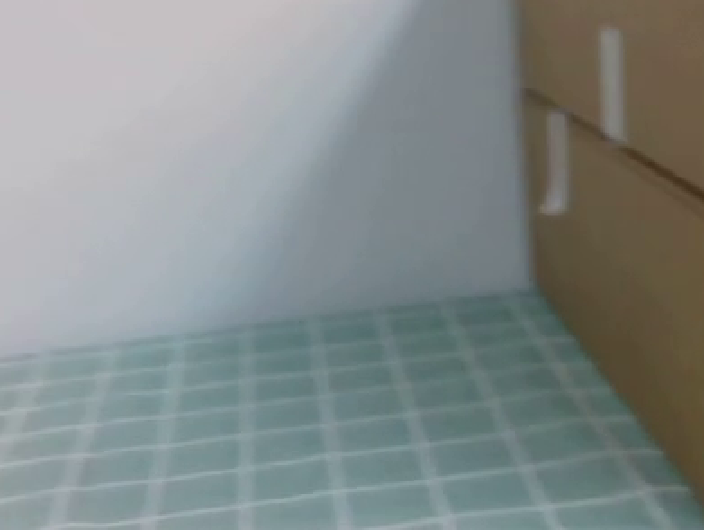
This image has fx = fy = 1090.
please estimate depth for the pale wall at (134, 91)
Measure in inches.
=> 27.0 in
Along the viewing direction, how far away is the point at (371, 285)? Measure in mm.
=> 738 mm
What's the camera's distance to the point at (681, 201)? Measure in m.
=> 0.452 m
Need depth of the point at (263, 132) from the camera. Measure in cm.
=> 70.0 cm
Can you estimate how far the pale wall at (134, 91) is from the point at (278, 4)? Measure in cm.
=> 10.3 cm
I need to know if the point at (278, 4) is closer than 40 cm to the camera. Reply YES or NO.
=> NO
